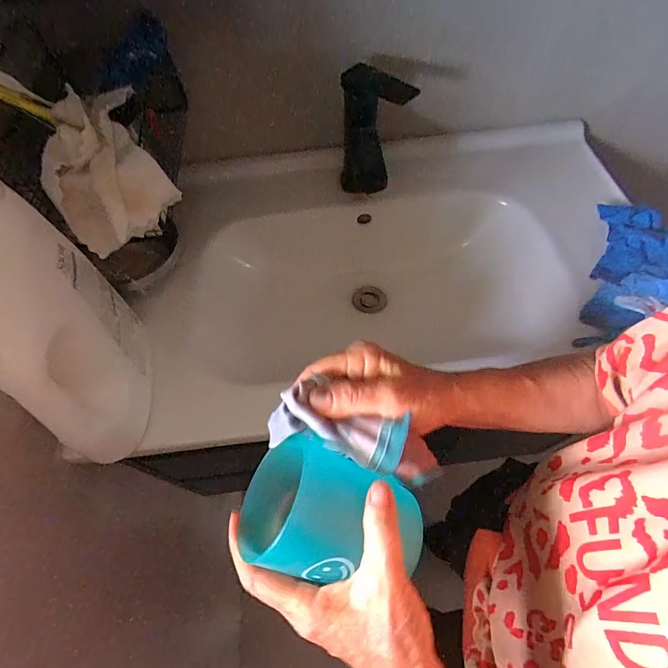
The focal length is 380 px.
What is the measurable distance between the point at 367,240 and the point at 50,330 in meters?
0.489

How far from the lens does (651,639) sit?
193 millimetres

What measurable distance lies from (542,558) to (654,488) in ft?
0.389

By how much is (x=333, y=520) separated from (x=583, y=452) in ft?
0.686

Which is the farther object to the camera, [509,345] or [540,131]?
[540,131]

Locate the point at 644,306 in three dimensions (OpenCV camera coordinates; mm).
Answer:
(358, -31, 441)

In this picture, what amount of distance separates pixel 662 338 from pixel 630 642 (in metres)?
0.196

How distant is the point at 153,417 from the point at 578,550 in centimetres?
41.2

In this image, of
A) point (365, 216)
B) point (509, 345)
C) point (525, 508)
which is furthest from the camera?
point (365, 216)

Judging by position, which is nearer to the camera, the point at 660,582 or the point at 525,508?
the point at 660,582

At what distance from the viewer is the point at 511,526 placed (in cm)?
36.0

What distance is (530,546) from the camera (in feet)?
1.052

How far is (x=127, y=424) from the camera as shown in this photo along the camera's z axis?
15.82 inches

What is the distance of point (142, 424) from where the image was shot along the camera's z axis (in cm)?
41.7

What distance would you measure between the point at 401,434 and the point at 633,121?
88.5cm

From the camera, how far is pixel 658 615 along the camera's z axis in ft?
0.623

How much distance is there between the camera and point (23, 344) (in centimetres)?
30.0

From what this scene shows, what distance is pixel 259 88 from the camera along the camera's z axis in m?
0.517

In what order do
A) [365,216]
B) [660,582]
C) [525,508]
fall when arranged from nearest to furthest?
[660,582] < [525,508] < [365,216]

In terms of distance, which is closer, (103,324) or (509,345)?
(103,324)

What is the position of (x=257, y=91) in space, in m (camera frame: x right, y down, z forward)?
(-0.104, -0.332, 0.525)

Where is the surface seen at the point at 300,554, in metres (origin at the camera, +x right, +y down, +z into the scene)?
(-0.020, 0.132, 0.229)

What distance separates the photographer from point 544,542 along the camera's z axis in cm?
30.1
